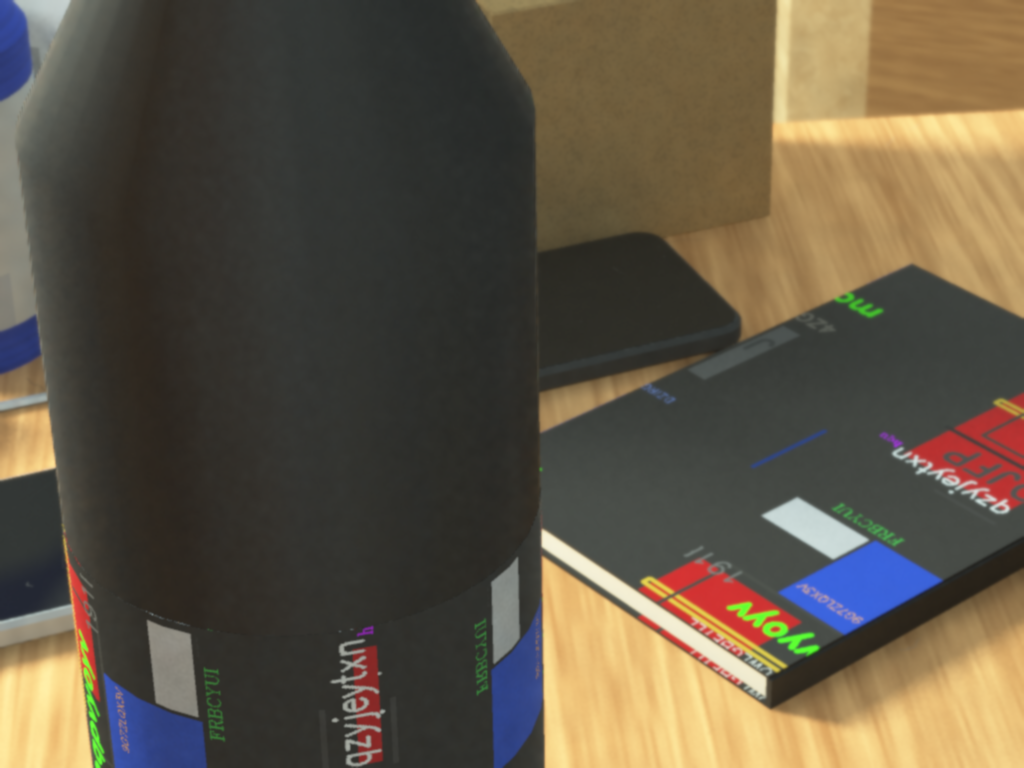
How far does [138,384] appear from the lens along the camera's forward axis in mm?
441

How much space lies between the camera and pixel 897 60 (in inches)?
80.56

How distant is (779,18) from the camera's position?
263.7cm

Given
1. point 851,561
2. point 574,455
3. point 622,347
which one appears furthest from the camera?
point 622,347

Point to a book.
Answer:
(804, 484)

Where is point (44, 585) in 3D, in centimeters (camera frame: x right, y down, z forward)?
(-12.6, 5.4, 72.8)

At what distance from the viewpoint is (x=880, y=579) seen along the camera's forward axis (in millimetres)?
721

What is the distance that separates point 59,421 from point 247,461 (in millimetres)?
43

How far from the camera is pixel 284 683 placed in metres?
0.466

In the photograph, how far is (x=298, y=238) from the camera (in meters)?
0.421

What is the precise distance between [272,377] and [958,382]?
0.410 metres

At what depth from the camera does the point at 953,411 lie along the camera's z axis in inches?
31.20

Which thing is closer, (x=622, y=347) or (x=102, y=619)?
(x=102, y=619)

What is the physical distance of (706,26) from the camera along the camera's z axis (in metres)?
0.874

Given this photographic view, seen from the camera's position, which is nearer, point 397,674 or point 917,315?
point 397,674

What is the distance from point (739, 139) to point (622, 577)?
22.7 cm

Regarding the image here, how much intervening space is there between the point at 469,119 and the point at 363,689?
10.3 cm

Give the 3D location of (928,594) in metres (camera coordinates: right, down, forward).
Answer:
(0.111, 0.056, 0.716)
